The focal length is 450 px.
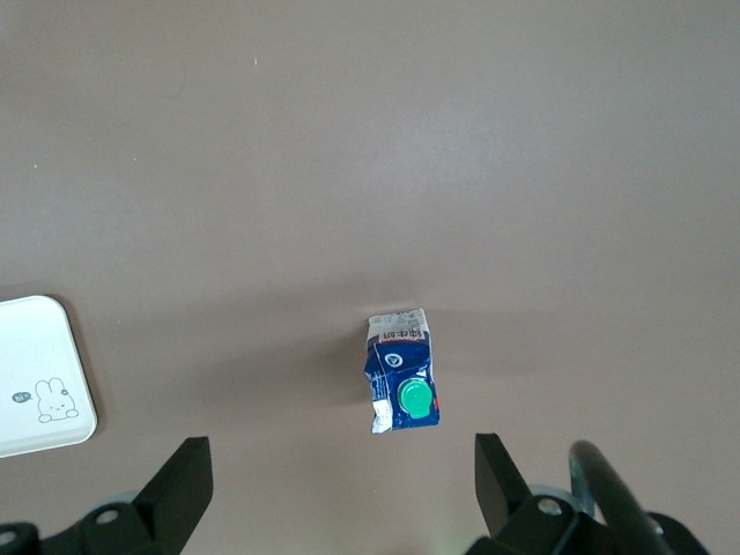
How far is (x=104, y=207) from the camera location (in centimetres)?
60.0

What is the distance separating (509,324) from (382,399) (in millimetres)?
267

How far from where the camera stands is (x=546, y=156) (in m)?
0.581

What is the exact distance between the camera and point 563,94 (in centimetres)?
56.9

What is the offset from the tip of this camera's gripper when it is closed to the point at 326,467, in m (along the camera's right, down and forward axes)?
(-0.056, 0.215, 0.488)

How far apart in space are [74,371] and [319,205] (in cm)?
42.3

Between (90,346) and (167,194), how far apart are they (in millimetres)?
245

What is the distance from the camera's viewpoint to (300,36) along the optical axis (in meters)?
0.564

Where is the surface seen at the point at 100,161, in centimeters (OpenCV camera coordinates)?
(-36.3, -15.7, 59.1)

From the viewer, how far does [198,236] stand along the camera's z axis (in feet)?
1.980

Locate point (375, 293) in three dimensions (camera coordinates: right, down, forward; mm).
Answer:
(3, 19, 611)

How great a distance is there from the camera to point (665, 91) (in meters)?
0.566

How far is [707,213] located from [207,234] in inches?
26.28

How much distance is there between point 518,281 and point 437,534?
39.7cm

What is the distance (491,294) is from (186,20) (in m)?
0.532

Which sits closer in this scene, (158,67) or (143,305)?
(158,67)

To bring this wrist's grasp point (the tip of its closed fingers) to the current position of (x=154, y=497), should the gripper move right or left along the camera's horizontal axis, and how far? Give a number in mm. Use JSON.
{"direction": "left", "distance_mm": 45}

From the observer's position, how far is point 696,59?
56.0 centimetres

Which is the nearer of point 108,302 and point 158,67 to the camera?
point 158,67

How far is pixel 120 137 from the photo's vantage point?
1.922ft

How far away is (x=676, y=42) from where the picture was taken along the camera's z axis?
0.557 metres

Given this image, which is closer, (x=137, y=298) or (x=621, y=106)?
(x=621, y=106)

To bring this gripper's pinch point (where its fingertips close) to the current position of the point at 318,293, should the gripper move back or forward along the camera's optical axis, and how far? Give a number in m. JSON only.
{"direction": "forward", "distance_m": 0.449}

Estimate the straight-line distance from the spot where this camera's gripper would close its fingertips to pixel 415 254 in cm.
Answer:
45.4

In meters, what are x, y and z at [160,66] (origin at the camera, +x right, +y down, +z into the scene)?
(-0.274, -0.275, 0.572)
